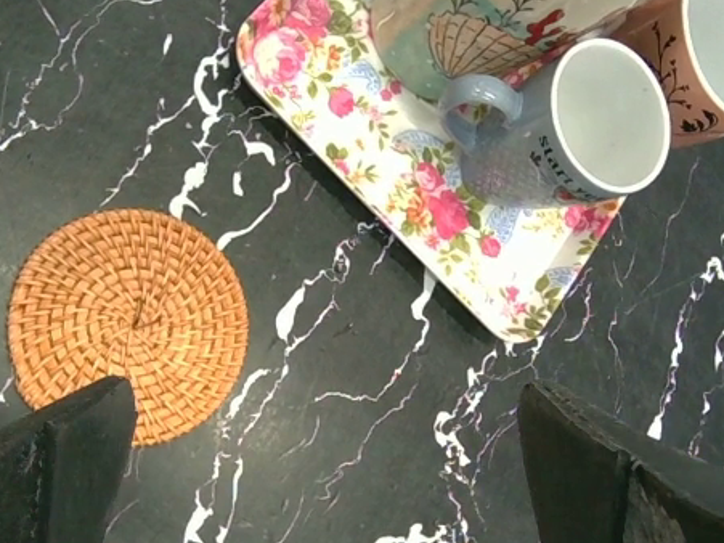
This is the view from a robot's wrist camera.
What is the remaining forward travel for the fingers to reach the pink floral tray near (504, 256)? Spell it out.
One hundred eighty-three millimetres.
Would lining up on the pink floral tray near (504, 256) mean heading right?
Yes.
